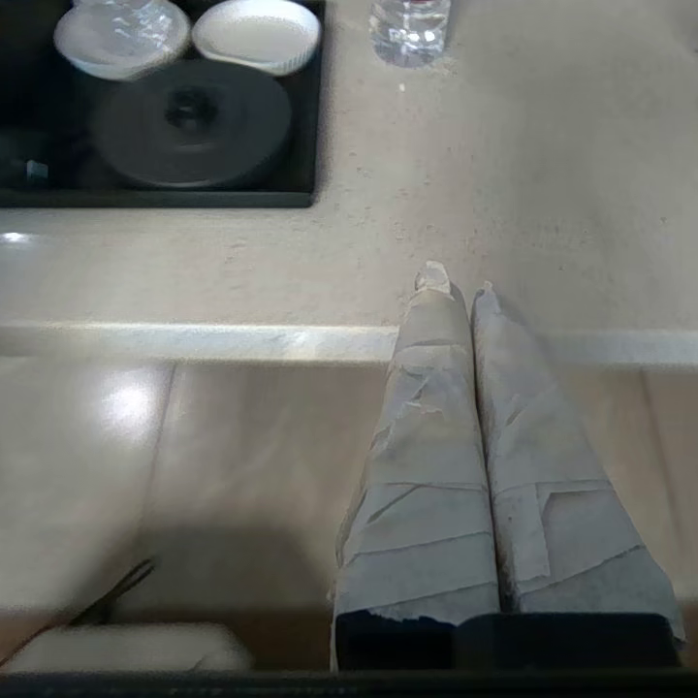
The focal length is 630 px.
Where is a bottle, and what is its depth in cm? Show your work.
Position in the image: (408, 42)
Endpoints: (370, 33), (446, 33)
Size in the image = 446 - 370 = 76 px
Actual size: about 6.2 cm
Depth = focal length * actual size / size in the image = 630 * 6.2 / 76 = 51.4 cm
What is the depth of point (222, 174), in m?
0.40
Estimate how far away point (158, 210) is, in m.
0.41
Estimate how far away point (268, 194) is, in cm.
39.8
